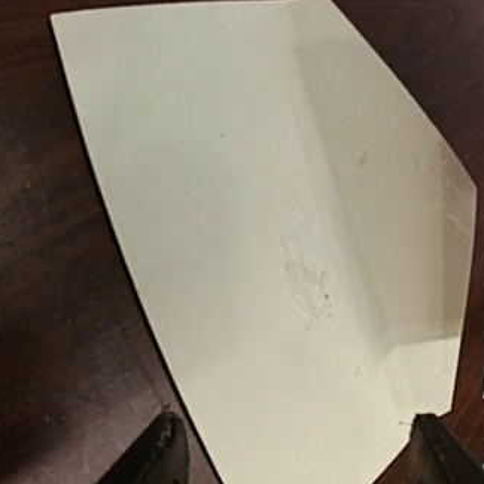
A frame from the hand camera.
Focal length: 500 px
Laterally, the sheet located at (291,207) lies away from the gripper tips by 0.3 centimeters left.
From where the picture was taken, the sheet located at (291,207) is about 19.7 centimeters away.
